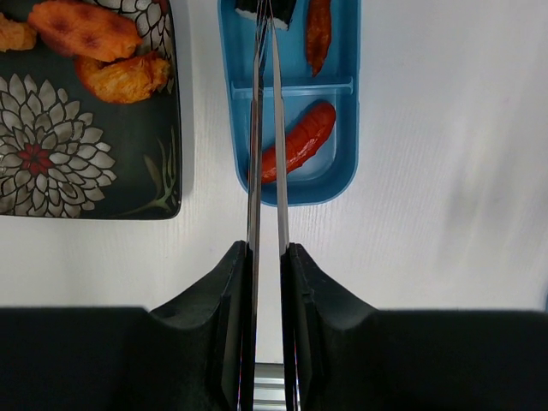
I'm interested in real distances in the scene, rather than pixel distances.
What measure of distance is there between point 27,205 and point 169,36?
0.662ft

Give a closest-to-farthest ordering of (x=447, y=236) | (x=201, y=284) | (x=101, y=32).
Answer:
(x=201, y=284) → (x=101, y=32) → (x=447, y=236)

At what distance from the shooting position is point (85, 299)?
37.0 cm

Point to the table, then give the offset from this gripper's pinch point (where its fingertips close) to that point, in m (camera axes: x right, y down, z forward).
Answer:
(445, 171), offset (0.169, -0.056, 0.176)

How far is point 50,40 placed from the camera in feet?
0.80

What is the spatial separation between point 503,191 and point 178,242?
33.7 cm

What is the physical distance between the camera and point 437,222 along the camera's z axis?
0.35m

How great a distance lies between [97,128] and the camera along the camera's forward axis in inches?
11.55

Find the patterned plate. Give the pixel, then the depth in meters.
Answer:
(104,193), 0.311 meters

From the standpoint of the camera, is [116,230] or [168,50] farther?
[116,230]

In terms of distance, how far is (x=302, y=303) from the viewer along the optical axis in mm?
86

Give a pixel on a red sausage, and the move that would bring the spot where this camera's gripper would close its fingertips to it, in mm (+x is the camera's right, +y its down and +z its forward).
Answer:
[295, 141], offset (19, -76, 135)

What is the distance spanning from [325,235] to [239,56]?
0.621ft

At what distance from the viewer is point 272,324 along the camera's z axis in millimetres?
390

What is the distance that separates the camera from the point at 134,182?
310 millimetres

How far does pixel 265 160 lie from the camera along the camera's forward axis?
29.4 cm

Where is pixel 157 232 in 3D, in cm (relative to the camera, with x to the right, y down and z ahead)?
(-12.2, 2.5, 34.3)

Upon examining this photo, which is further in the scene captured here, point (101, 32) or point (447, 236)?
point (447, 236)

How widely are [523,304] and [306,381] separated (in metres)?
0.43

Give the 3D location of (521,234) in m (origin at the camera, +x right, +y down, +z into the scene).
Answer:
(0.265, 0.027, 0.354)
